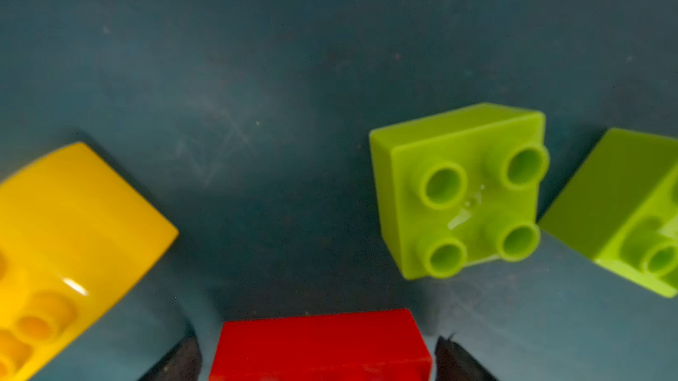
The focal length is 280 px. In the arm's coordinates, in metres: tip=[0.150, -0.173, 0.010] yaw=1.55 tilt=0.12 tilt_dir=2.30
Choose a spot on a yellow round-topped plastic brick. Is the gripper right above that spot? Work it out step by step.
Yellow round-topped plastic brick: at (50, 247)
Where the gripper would land: (319, 355)
Error right in the image ≈ -0.060 m
Error up in the image ≈ 0.051 m
Image right, in the arm's axes = (cos(yaw), sin(yaw)) = (cos(1.55), sin(1.55)) = (0.021, 1.000)
Image up, in the arm's axes = (-sin(yaw), cos(yaw)) = (-1.000, 0.021)
Move = error right × image right + error up × image up = -0.060 × (0.021, 1.000) + 0.051 × (-1.000, 0.021) = (-0.052, -0.059) m
New position = tip + move = (0.150, -0.173) + (-0.052, -0.059) = (0.098, -0.232) m
Distance to move = √((-0.052)² + (-0.059)²) = 0.079 m
Lined up (within 0.02 m)? 0.079 ≥ 0.02, so no
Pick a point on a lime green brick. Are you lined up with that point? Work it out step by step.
Lime green brick: at (461, 163)
Where the gripper would land: (319, 355)
Error right in the image ≈ 0.029 m
Error up in the image ≈ 0.067 m
Image right, in the arm's axes = (cos(yaw), sin(yaw)) = (cos(1.55), sin(1.55)) = (0.021, 1.000)
Image up, in the arm's axes = (-sin(yaw), cos(yaw)) = (-1.000, 0.021)
Move = error right × image right + error up × image up = 0.029 × (0.021, 1.000) + 0.067 × (-1.000, 0.021) = (-0.066, 0.030) m
New position = tip + move = (0.150, -0.173) + (-0.066, 0.030) = (0.084, -0.143) m
Distance to move = √((-0.066)² + 0.030²) = 0.072 m
Lined up (within 0.02 m)? 0.072 ≥ 0.02, so no
